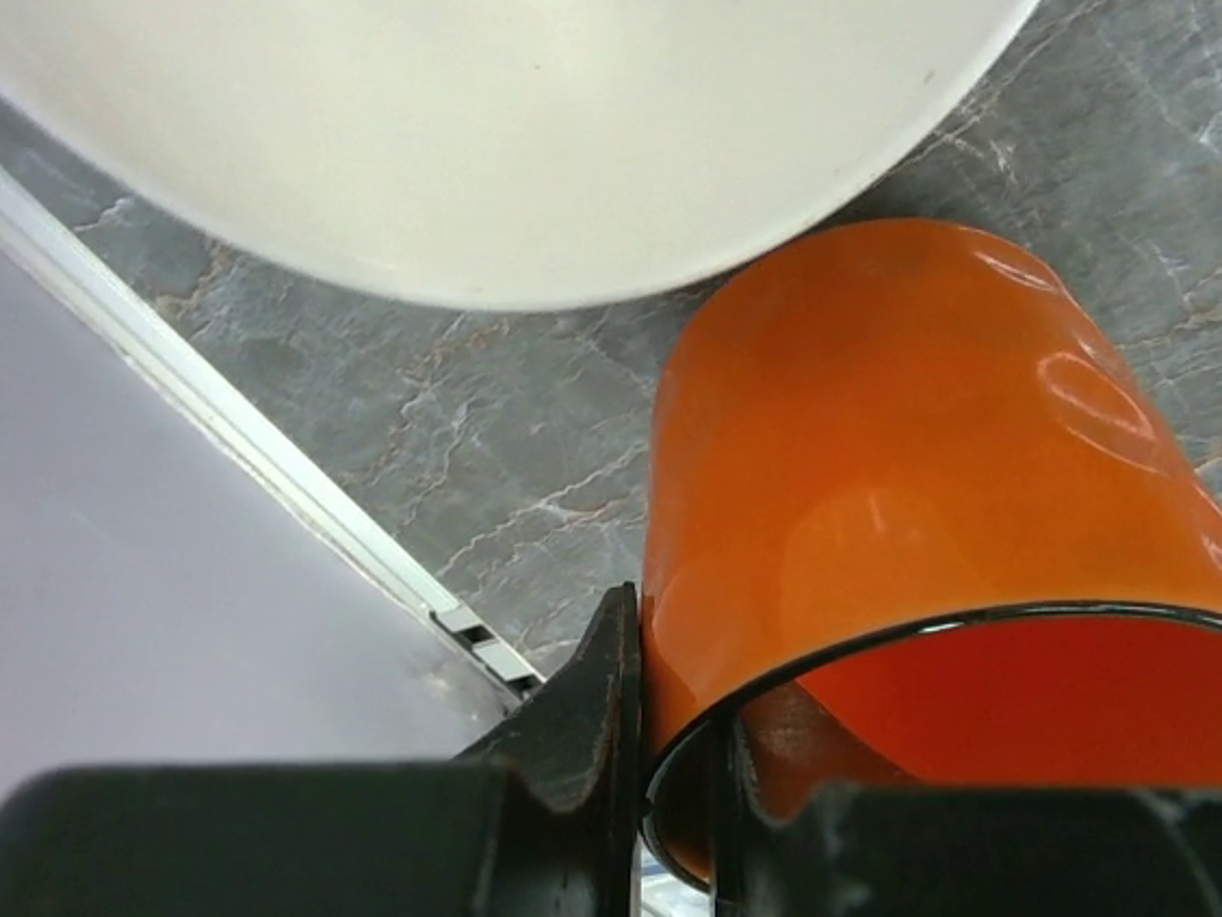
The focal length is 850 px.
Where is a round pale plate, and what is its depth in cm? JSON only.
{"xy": [503, 141], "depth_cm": 9.5}
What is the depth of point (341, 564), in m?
0.295
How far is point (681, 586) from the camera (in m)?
0.107
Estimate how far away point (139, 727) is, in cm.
22.4
